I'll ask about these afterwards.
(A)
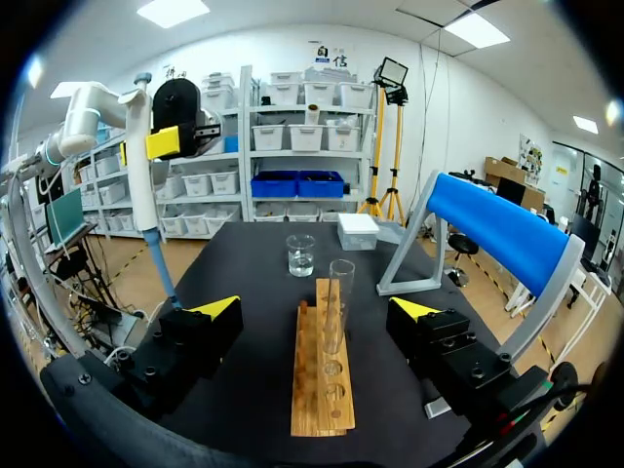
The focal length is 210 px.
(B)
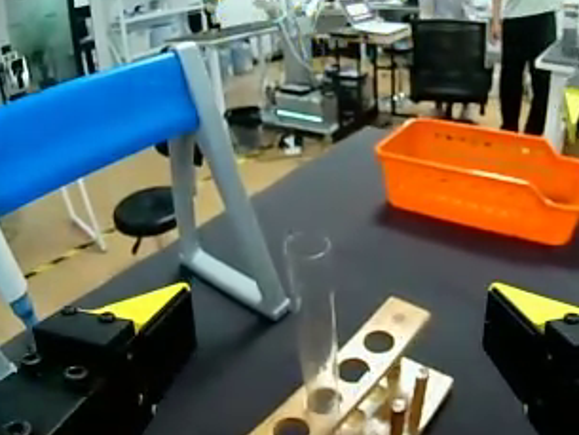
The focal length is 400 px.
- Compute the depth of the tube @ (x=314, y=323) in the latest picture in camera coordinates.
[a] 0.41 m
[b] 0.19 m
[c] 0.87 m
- b
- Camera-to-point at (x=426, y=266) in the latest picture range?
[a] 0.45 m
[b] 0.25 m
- a
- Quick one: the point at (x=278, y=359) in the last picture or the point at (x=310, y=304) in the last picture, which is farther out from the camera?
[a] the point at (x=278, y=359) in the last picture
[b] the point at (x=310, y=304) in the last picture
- a
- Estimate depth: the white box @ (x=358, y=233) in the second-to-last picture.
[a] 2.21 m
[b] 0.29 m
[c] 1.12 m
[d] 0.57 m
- d
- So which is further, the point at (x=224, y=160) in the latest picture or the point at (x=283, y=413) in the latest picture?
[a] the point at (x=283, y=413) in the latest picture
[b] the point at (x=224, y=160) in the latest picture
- b
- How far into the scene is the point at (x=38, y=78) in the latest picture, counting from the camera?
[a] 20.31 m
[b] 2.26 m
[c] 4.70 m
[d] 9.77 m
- c
